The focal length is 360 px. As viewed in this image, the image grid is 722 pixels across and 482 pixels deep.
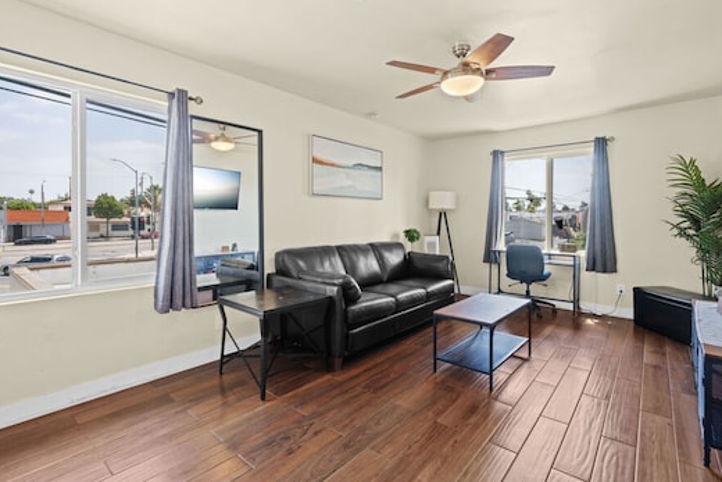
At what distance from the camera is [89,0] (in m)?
2.05

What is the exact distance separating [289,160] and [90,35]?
1826 millimetres

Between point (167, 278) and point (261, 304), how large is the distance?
2.53ft

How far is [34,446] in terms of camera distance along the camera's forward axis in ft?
6.44

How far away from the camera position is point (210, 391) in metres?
2.57

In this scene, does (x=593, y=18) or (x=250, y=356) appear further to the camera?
(x=250, y=356)

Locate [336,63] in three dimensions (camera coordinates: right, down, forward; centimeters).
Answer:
(-21, -150, 293)

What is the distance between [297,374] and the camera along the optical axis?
112 inches

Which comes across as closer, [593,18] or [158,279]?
[593,18]

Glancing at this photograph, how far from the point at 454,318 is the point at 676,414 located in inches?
55.4

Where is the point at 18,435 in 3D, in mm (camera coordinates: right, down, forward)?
(-1931, 1089, 2056)

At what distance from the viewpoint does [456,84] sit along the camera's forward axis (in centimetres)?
240

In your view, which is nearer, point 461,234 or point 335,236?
point 335,236

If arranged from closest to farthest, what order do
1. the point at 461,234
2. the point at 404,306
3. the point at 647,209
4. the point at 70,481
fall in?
the point at 70,481 < the point at 404,306 < the point at 647,209 < the point at 461,234

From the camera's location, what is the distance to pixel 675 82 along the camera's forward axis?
333cm

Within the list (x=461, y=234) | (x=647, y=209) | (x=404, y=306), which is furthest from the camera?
(x=461, y=234)

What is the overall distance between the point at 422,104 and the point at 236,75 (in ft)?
6.63

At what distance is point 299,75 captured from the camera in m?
3.19

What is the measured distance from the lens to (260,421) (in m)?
2.20

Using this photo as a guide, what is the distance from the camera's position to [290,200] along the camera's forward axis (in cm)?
373

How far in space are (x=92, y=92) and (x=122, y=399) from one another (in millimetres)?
2110

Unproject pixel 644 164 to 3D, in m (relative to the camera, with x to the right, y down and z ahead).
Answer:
(3.32, -0.91, 4.18)

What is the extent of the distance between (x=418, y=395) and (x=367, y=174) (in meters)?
2.93
